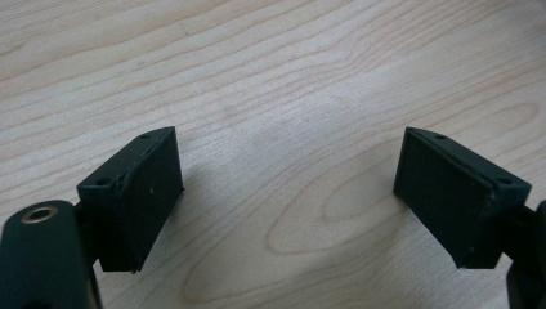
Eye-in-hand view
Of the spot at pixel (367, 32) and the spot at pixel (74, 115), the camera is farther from the spot at pixel (367, 32).
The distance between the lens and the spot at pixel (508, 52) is one hundred thirty-nine millimetres.
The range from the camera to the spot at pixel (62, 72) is one hundred twenty-eight millimetres.
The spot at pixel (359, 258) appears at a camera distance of one hundred four millimetres.
